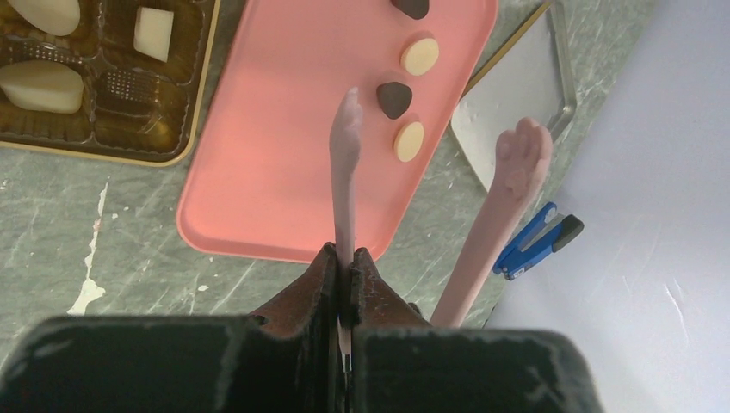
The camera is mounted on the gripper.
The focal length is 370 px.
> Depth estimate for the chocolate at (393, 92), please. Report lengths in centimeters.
I'd say 32.3 centimeters.
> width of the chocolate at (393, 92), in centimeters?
Roughly 3.4 centimeters.
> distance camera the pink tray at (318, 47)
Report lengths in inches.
Its depth is about 11.2 inches.
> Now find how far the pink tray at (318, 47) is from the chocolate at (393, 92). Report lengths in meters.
It comes to 0.075 meters.
